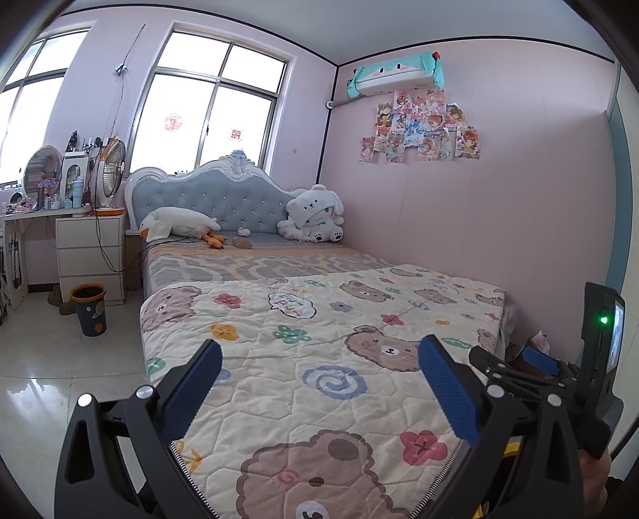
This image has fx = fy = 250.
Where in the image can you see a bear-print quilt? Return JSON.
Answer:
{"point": [320, 319]}
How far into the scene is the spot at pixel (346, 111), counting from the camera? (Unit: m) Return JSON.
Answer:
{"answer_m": 2.41}
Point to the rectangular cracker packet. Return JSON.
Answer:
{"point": null}
